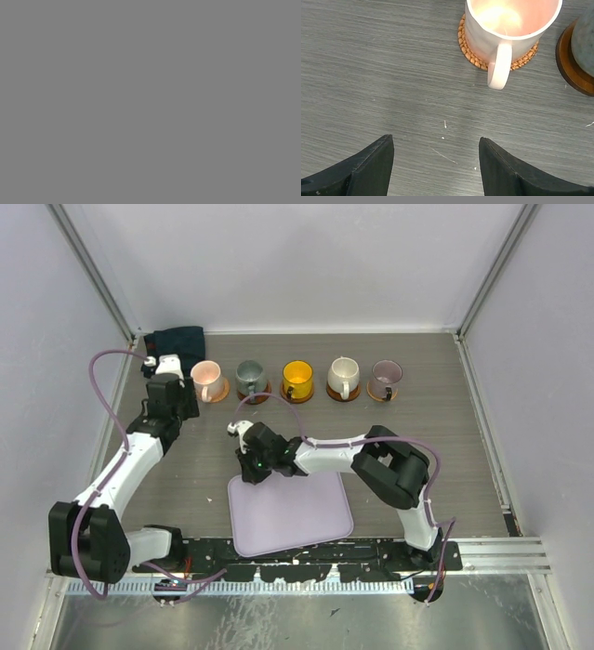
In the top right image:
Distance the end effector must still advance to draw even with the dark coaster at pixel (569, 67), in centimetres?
14.1 cm
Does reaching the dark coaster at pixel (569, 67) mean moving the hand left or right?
Right
